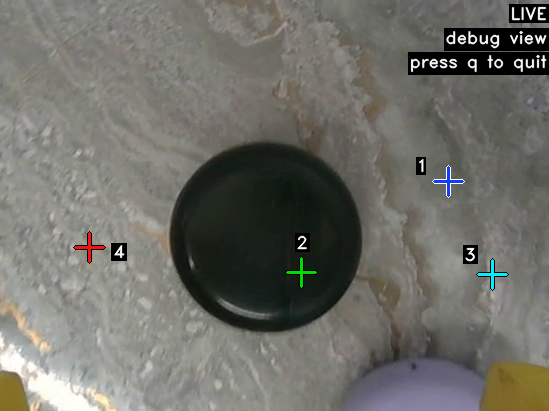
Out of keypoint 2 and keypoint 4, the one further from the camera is keypoint 4.
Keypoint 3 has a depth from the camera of fifteen centimetres.
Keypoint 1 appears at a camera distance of fifteen centimetres.
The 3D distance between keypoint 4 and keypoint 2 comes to six centimetres.
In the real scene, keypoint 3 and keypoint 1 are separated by three centimetres, point to point.
